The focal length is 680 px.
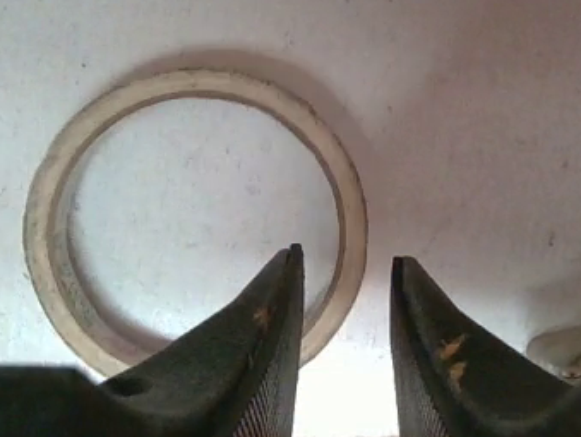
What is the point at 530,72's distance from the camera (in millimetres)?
187

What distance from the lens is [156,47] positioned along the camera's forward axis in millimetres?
193

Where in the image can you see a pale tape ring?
[59,215]

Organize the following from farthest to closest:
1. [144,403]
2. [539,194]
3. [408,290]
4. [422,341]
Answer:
[539,194] → [408,290] → [422,341] → [144,403]

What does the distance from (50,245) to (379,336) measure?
3.83 inches

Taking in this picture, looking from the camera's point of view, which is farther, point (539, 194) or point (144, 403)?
point (539, 194)

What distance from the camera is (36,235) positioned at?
19.8cm

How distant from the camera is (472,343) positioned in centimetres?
9.3

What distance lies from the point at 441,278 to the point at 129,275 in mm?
90

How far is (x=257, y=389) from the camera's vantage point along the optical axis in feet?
0.291

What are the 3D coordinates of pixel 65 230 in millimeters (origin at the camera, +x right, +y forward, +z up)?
(-64, 201, -3)

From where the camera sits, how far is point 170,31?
192 mm

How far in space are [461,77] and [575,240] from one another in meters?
0.058

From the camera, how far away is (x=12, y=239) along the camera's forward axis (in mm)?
202

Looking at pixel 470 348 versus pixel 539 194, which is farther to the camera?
pixel 539 194

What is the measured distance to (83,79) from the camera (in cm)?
19.5

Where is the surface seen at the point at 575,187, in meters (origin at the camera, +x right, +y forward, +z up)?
(0.083, 0.190, 0.009)
